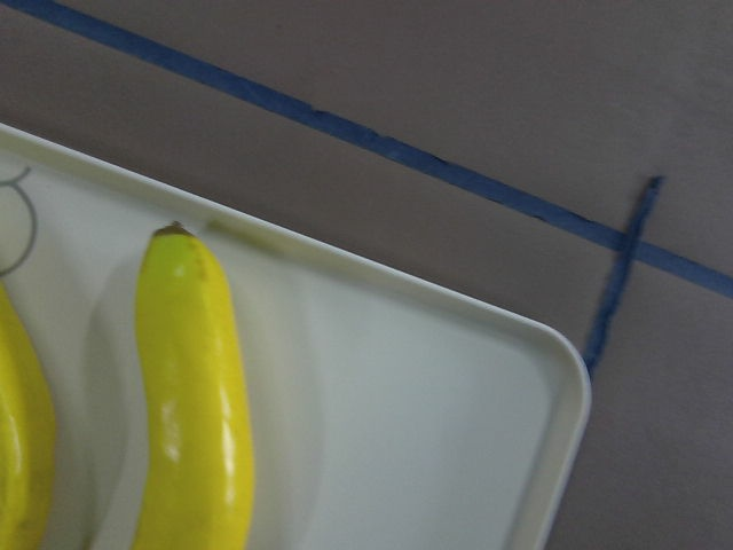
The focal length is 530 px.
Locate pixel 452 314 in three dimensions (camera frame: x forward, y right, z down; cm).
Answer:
(24.6, 4.0, 1.7)

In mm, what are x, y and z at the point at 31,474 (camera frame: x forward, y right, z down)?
(196, -124, 73)

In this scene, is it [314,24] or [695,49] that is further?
[695,49]

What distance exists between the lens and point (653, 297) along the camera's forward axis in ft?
0.866

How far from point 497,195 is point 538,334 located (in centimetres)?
6.9

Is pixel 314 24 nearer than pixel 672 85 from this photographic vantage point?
Yes

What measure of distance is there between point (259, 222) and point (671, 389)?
21.5cm

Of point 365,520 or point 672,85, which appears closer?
point 365,520

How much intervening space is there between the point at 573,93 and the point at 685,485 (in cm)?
20.2

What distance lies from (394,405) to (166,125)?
0.164m

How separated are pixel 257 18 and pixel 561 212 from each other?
0.572 feet

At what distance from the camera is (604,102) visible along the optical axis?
26.8 cm

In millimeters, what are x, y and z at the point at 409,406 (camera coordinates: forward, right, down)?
(243, 19, 58)

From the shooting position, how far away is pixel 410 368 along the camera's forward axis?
0.243m

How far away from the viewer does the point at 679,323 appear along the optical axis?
26.5 cm

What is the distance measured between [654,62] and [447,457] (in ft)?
0.750

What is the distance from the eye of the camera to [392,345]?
0.797 feet

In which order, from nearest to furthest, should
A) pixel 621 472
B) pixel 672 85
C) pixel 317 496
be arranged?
pixel 317 496 → pixel 621 472 → pixel 672 85

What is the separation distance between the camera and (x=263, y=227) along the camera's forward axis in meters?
0.233

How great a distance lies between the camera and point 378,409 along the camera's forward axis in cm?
24.1

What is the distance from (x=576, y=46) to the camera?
273mm

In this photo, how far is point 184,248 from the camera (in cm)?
19.6

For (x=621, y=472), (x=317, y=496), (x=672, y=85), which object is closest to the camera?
(x=317, y=496)
